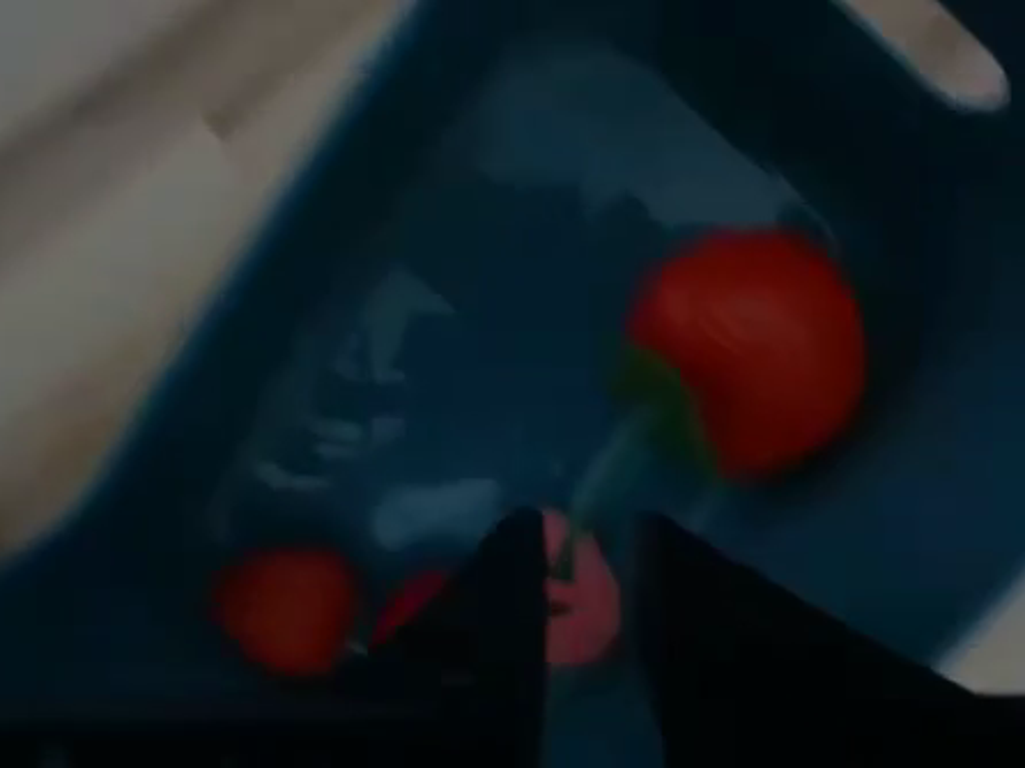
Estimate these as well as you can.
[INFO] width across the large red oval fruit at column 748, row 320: 3 centimeters
